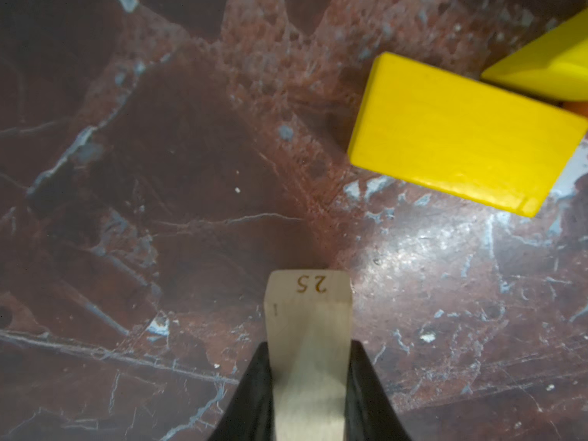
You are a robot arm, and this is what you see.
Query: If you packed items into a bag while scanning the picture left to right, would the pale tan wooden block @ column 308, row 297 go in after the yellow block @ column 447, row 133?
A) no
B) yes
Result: A
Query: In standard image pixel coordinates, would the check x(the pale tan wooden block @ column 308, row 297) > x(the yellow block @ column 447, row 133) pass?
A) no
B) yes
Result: A
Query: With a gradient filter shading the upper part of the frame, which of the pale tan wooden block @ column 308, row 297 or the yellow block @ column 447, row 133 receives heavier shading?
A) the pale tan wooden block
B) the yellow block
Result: B
